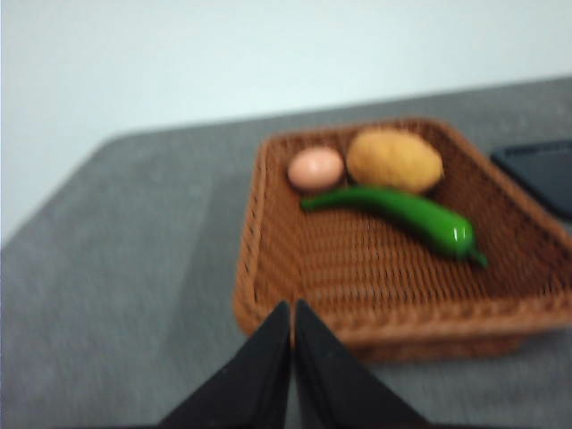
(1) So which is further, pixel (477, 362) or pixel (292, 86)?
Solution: pixel (292, 86)
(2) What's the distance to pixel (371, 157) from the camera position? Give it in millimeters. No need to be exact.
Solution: 372 millimeters
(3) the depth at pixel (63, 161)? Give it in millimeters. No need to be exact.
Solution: 721 millimeters
